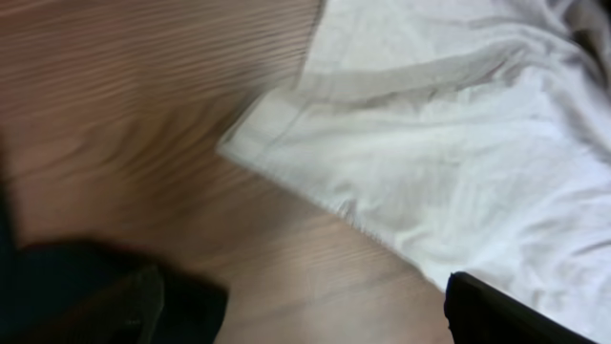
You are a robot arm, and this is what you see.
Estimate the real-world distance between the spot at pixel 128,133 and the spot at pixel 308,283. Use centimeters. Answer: approx 19.6 cm
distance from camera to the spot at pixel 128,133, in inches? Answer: Estimated at 9.3 in.
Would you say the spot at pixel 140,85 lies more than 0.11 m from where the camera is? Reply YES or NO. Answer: YES
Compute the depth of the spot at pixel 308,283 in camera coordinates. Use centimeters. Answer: Roughly 28.2 cm from the viewpoint.
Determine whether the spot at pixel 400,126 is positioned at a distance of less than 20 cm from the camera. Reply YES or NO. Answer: NO
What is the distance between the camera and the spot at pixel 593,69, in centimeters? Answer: Maybe 28.6 cm.
